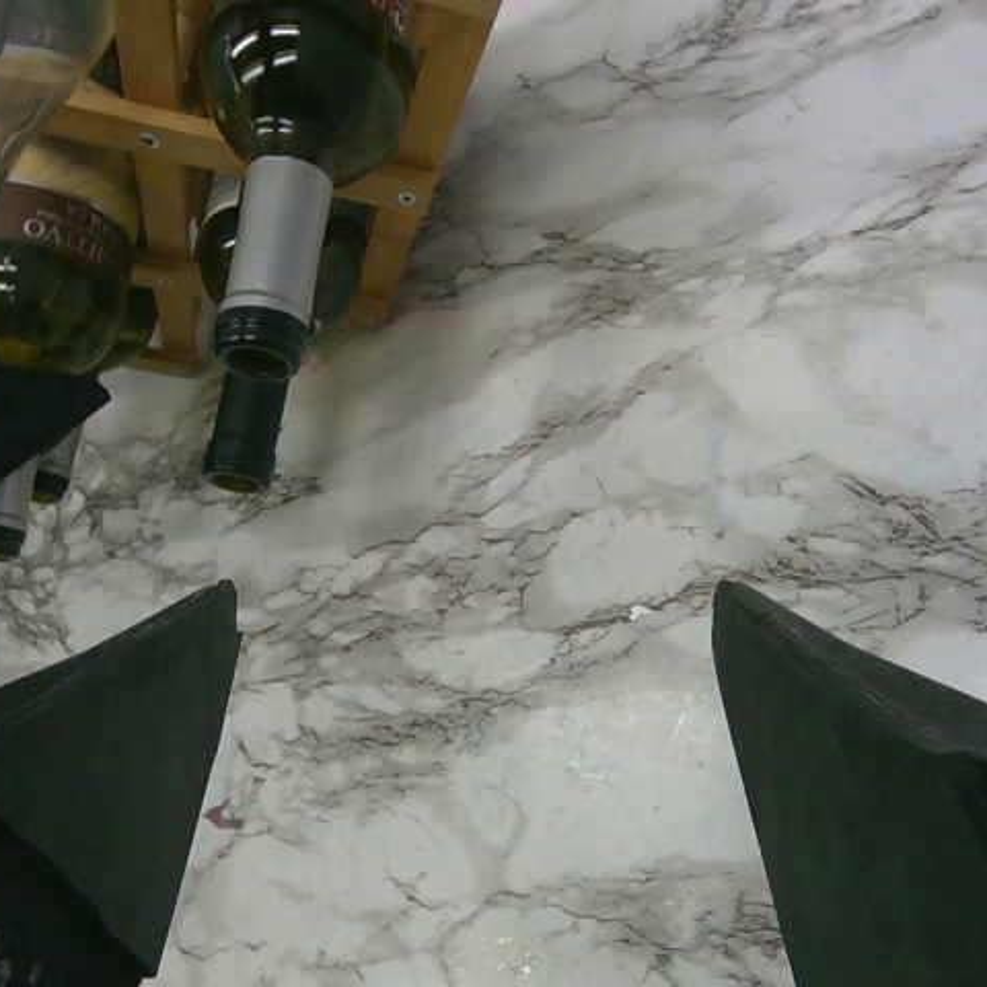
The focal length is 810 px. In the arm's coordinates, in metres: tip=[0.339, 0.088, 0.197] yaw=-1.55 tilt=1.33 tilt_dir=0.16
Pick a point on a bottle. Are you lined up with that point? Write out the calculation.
Bottle: at (307, 81)
Going straight down, the gripper lands at: (726, 729)
Gap right in the picture ≈ -0.070 m
Gap up in the picture ≈ 0.190 m
Picture right, in the arm's axes = (cos(yaw), sin(yaw)) = (cos(-1.55), sin(-1.55)) = (0.021, -1.000)
Picture up, in the arm's axes = (-sin(yaw), cos(yaw)) = (1.000, 0.021)
Move = gap right × picture right + gap up × picture up = -0.070 × (0.021, -1.000) + 0.190 × (1.000, 0.021) = (0.189, 0.074) m
Goal = tip + move = (0.339, 0.088) + (0.189, 0.074) = (0.528, 0.162) m
Length of the move = √(0.189² + 0.074²) = 0.203 m
Lined up (within 0.02 m)? 0.203 ≥ 0.02, so no
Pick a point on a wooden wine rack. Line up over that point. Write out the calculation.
Wooden wine rack: at (175, 144)
Going straight down, the gripper lands at: (726, 729)
Gap right in the picture ≈ -0.151 m
Gap up in the picture ≈ 0.218 m
Picture right, in the arm's axes = (cos(yaw), sin(yaw)) = (cos(-1.55), sin(-1.55)) = (0.021, -1.000)
Picture up, in the arm's axes = (-sin(yaw), cos(yaw)) = (1.000, 0.021)
Move = gap right × picture right + gap up × picture up = -0.151 × (0.021, -1.000) + 0.218 × (1.000, 0.021) = (0.215, 0.156) m
Goal = tip + move = (0.339, 0.088) + (0.215, 0.156) = (0.554, 0.244) m
Length of the move = √(0.215² + 0.156²) = 0.266 m
Lined up before moving (within 0.02 m)? 0.266 ≥ 0.02, so no
